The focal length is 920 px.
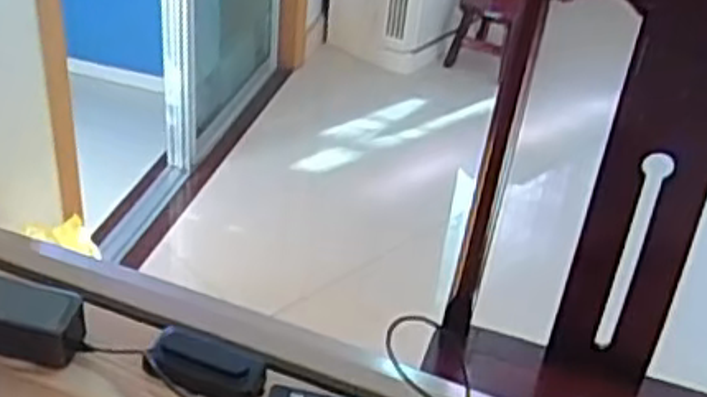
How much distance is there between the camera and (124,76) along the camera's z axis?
2.68 m

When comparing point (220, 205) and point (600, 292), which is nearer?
point (600, 292)

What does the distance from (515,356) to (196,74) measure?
1228 millimetres

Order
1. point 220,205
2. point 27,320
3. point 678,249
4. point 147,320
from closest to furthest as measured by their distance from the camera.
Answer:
1. point 27,320
2. point 147,320
3. point 678,249
4. point 220,205

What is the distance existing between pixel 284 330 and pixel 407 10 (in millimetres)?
2153

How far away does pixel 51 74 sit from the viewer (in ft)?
5.32

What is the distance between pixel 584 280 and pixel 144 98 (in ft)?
5.72

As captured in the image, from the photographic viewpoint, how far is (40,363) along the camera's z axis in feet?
2.62

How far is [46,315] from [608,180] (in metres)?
0.77

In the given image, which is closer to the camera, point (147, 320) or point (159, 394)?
point (159, 394)

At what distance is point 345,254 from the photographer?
93.52 inches

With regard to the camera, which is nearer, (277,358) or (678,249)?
(277,358)

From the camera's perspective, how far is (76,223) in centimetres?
131.3

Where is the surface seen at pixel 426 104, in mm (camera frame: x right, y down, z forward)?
(205, -276, 2778)

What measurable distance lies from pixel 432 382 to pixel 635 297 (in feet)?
1.89

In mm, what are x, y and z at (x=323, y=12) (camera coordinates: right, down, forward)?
(-93, -561, 2798)

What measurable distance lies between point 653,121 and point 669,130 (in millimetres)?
23

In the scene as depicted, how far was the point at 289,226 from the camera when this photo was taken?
232.6cm

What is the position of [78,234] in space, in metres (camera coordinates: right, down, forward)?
(-0.404, 0.054, 1.320)

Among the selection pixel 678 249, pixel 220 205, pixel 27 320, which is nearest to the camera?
pixel 27 320

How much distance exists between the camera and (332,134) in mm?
2516

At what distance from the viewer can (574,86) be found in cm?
267.1

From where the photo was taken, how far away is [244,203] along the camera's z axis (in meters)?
2.27
